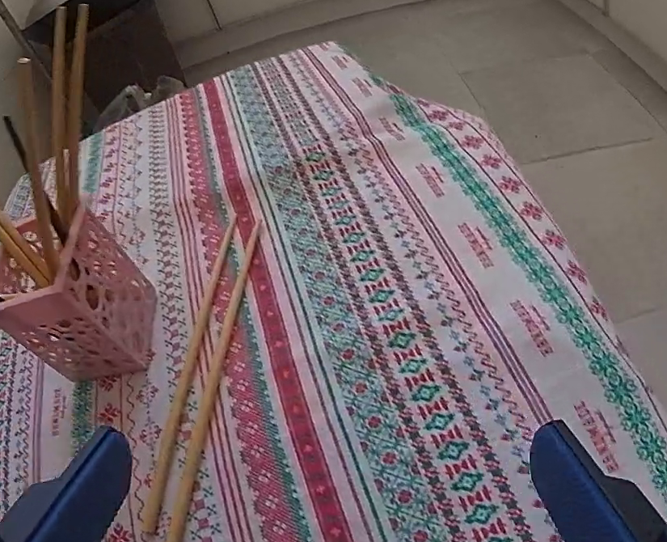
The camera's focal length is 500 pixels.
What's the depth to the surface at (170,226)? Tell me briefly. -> It's roughly 15.4 inches from the lens.
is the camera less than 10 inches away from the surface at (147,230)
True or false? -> false
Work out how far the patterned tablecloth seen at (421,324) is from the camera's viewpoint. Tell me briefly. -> Roughly 11.0 inches.
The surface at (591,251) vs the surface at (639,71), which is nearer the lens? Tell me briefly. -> The surface at (591,251) is in front.
